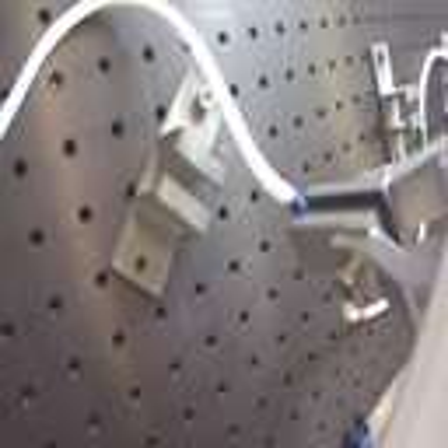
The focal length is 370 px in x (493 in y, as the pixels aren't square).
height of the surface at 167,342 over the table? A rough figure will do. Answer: 0 centimetres.
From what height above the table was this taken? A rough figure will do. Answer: 17 centimetres.
